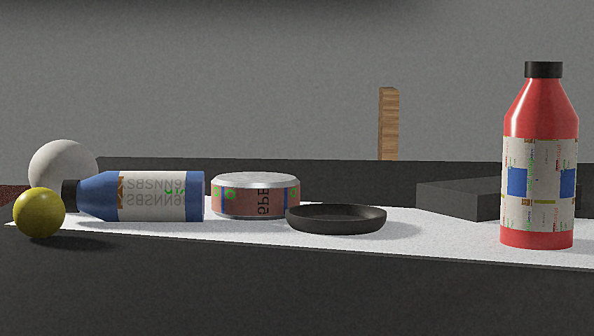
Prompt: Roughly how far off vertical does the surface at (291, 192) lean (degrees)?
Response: about 0 degrees

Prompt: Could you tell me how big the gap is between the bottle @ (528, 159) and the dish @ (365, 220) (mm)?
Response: about 99 millimeters

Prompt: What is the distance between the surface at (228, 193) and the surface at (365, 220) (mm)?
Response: about 140 millimeters

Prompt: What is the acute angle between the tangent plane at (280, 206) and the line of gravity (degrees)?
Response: about 0 degrees

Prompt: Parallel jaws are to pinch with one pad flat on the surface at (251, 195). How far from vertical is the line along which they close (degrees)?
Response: about 90 degrees

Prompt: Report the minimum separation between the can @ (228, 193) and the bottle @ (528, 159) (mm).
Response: about 196 millimeters

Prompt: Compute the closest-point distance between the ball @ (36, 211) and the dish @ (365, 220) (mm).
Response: about 189 millimeters

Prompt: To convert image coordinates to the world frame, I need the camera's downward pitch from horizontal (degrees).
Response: about 7 degrees

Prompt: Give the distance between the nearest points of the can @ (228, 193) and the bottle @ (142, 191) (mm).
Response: about 10 millimeters

